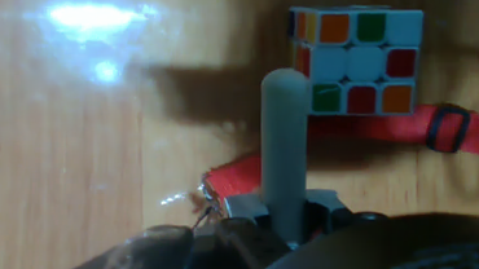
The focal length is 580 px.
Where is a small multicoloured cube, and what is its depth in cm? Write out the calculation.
Pixel: (355, 43)
Edge pixels: (291, 60), (418, 60)
Apparent span = 418 - 291 = 127 px
Real span ≈ 6.6 cm
Depth = focal length · real span / apparent span = 580 · 6.6 / 127 = 30.1 cm
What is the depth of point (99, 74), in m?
0.35
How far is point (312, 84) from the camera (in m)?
0.30
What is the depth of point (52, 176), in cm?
36.3
